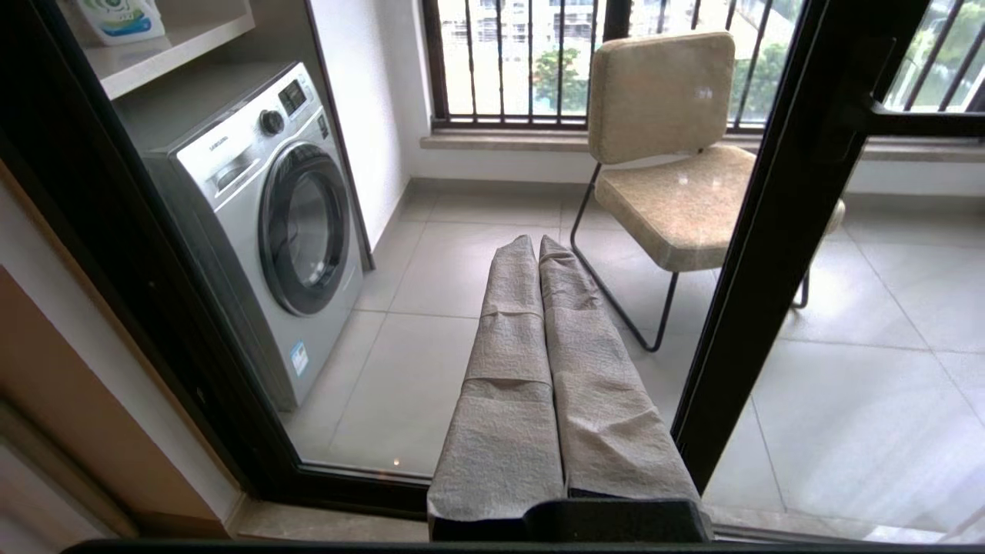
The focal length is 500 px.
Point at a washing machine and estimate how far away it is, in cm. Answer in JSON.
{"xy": [227, 124], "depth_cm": 104.8}
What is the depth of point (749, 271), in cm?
59.1
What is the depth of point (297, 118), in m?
1.266
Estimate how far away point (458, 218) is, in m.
2.098
